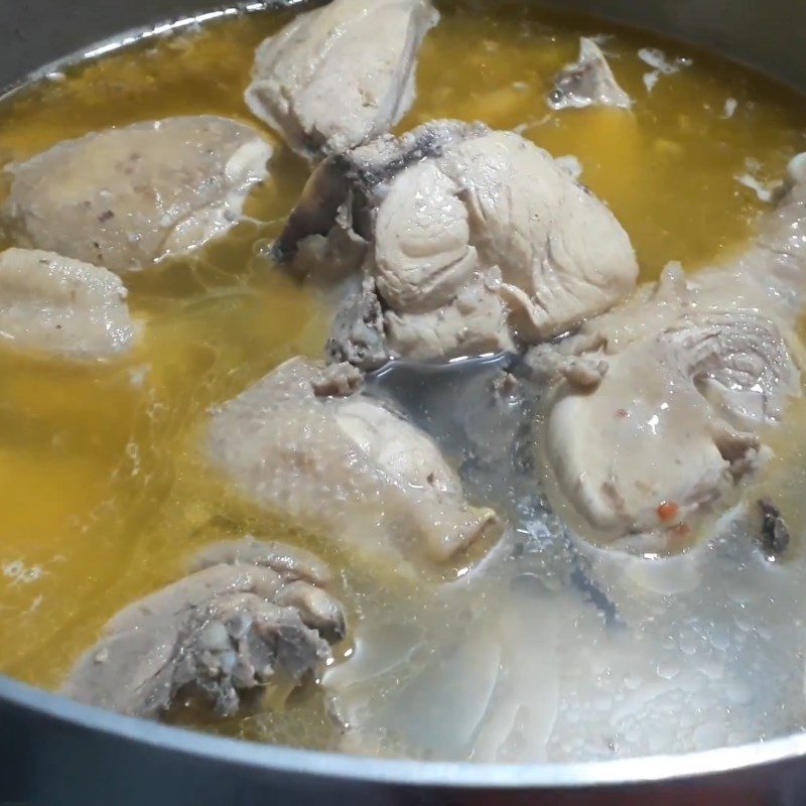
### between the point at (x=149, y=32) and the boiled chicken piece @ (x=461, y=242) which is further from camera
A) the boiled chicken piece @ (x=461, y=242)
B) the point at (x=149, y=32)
B

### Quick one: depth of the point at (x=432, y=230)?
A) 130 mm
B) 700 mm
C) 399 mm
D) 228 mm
C

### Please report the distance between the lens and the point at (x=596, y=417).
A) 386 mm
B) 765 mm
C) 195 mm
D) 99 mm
A

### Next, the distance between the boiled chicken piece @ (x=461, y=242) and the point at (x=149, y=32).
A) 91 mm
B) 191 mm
B

